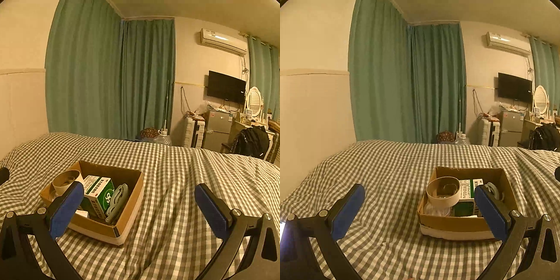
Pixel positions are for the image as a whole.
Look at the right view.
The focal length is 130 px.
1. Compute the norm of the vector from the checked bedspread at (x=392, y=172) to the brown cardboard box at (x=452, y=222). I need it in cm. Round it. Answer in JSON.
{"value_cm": 35}
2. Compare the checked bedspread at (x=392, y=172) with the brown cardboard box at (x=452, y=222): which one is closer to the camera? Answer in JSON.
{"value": "brown cardboard box"}
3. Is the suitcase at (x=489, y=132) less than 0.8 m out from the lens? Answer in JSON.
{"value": false}
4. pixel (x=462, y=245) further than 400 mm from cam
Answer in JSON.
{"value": false}
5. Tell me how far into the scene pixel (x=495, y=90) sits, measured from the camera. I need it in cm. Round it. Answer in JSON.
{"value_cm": 178}
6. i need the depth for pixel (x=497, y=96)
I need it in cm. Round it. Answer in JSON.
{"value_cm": 179}
